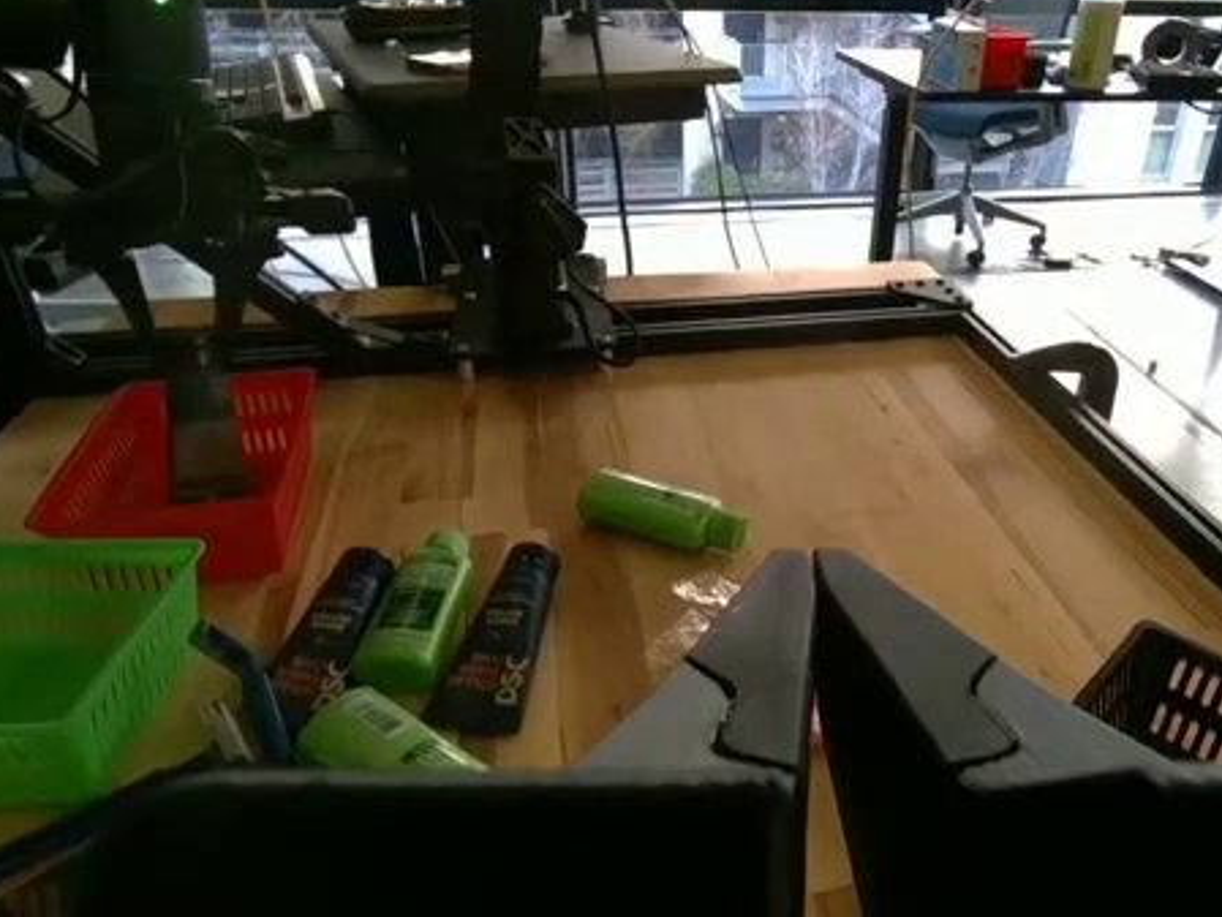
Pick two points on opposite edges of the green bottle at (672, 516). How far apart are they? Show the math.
Physical size ≈ 10.1 cm
Endpoints: (580, 491), (745, 536)
Apparent size = √((745 − 580)² + (536 − 491)²) = 171 px
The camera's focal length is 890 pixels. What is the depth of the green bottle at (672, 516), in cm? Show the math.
Distance = focal length × physical size ÷ apparent size = 890 × 10.1 ÷ 171 = 52.6 cm
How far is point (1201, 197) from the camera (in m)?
3.92
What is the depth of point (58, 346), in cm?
63.7
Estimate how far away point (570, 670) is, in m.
0.42
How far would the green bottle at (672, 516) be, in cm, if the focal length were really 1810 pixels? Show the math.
Distance = focal length × physical size ÷ apparent size = 1810 × 10.1 ÷ 171 = 106.9 cm
